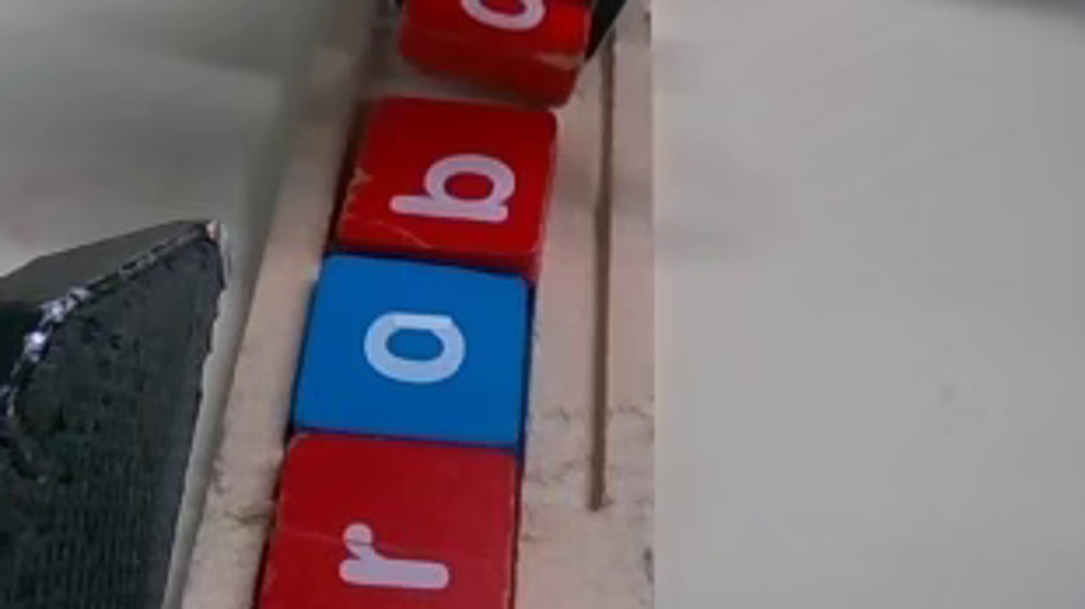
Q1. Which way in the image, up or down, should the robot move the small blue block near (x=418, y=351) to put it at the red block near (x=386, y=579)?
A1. down

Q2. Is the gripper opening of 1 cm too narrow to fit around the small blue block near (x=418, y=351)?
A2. yes

